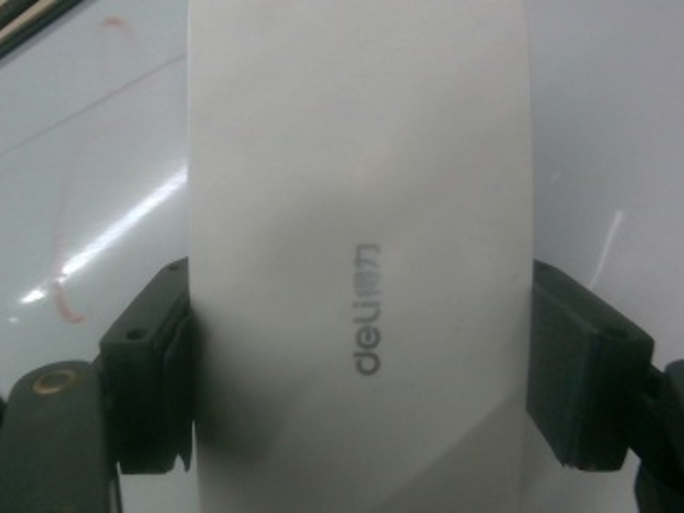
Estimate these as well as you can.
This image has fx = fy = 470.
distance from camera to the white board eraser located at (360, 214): 0.084 m
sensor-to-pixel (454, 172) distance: 0.086 m
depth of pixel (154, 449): 0.070 m
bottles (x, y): Bottles not found
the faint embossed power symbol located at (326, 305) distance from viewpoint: Not in this picture
